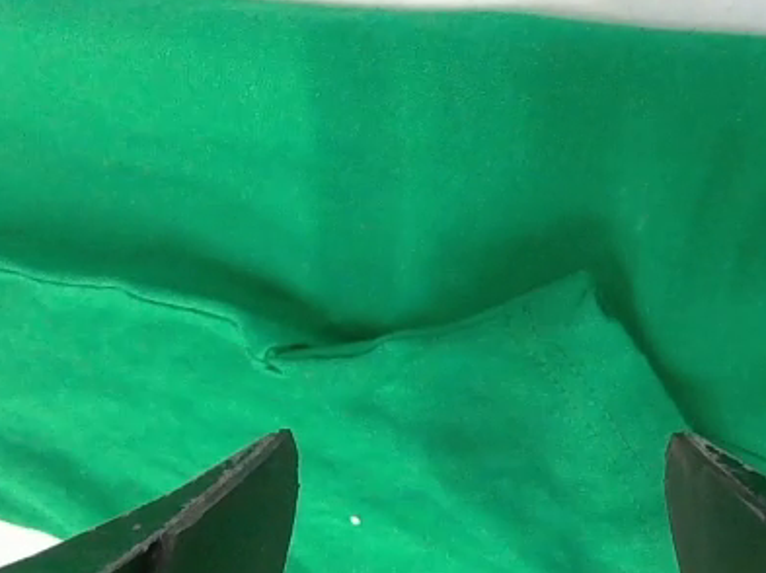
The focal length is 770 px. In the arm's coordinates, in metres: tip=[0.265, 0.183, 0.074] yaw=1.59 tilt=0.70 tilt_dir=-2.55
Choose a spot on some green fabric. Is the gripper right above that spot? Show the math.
Green fabric: pixel (133, 193)
Going straight down, the gripper lands at: (556, 378)
Offset right in the picture ≈ -0.141 m
Offset up in the picture ≈ 0.040 m
Picture right, in the arm's axes = (cos(yaw), sin(yaw)) = (cos(1.59), sin(1.59)) = (-0.019, 1.000)
Picture up, in the arm's axes = (-sin(yaw), cos(yaw)) = (-1.000, -0.019)
Move = offset right × picture right + offset up × picture up = -0.141 × (-0.019, 1.000) + 0.040 × (-1.000, -0.019) = (-0.037, -0.142) m
Target = tip + move = (0.265, 0.183) + (-0.037, -0.142) = (0.228, 0.041) m
Length of the move = √((-0.037)² + (-0.142)²) = 0.147 m
Lined up (within 0.02 m)? 0.147 ≥ 0.02, so no
